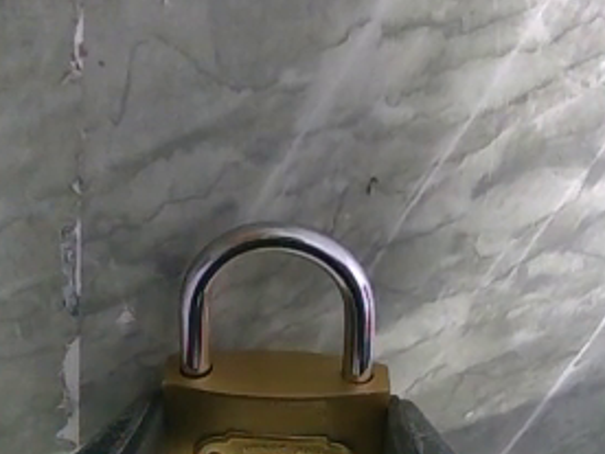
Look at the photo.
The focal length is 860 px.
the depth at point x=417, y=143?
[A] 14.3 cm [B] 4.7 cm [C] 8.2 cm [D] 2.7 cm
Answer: A
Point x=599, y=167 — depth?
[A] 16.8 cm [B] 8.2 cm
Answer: A
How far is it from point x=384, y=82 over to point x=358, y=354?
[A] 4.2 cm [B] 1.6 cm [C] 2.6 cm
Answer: A
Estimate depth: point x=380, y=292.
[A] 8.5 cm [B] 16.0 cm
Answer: B
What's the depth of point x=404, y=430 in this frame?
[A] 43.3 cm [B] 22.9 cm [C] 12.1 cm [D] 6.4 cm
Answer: C
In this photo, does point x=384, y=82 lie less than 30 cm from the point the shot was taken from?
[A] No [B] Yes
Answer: B
